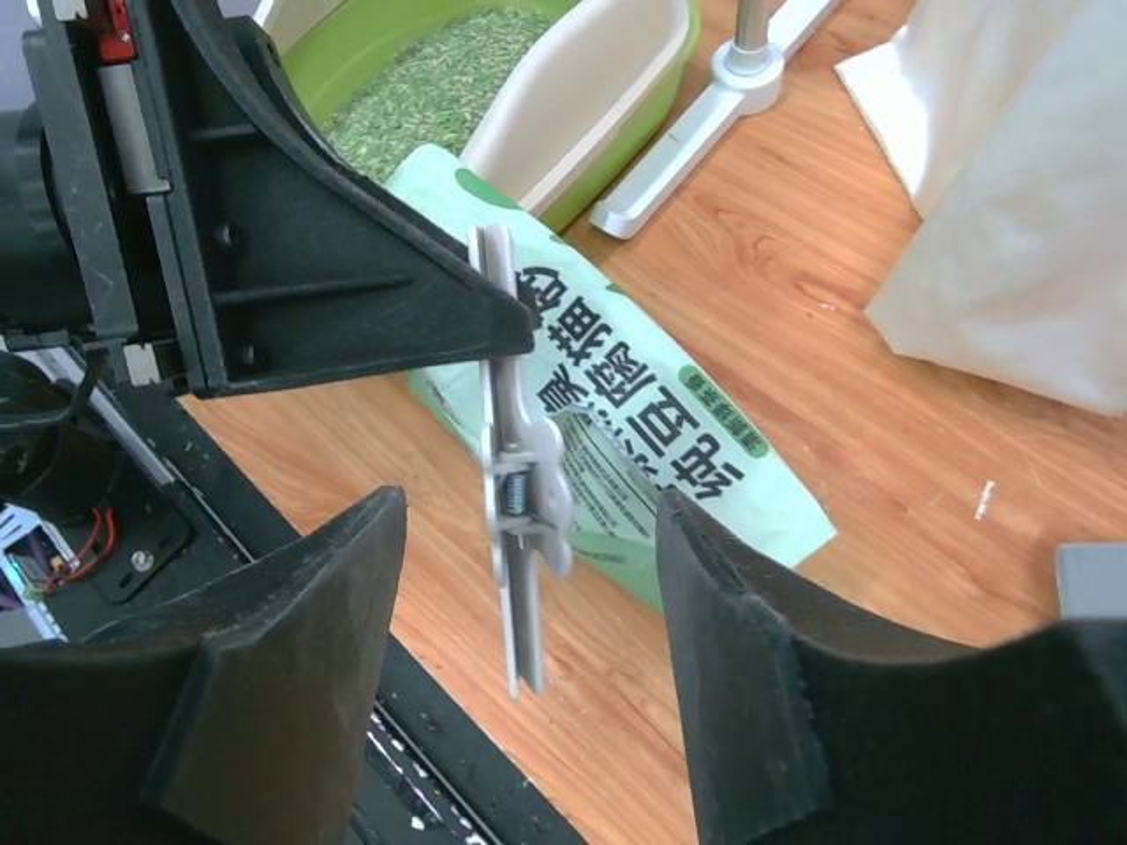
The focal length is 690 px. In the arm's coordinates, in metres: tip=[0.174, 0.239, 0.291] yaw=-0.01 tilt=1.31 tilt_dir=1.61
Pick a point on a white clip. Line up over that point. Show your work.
White clip: pixel (522, 448)
Going straight down, the gripper lands at: (560, 555)
Offset right in the image: about -0.008 m
Offset up in the image: about 0.027 m
Image right, in the arm's axes = (cos(yaw), sin(yaw)) = (cos(-0.01), sin(-0.01)) = (1.000, -0.010)
Image up, in the arm's axes = (-sin(yaw), cos(yaw)) = (0.010, 1.000)
Move = offset right * image right + offset up * image up = -0.008 * (1.000, -0.010) + 0.027 * (0.010, 1.000) = (-0.008, 0.027) m
Goal = tip + move = (0.174, 0.239) + (-0.008, 0.027) = (0.166, 0.266) m
Distance to move = sqrt((-0.008)^2 + 0.027^2) = 0.028 m
Lined up before the move (within 0.02 m)? 0.028 >= 0.02, so no
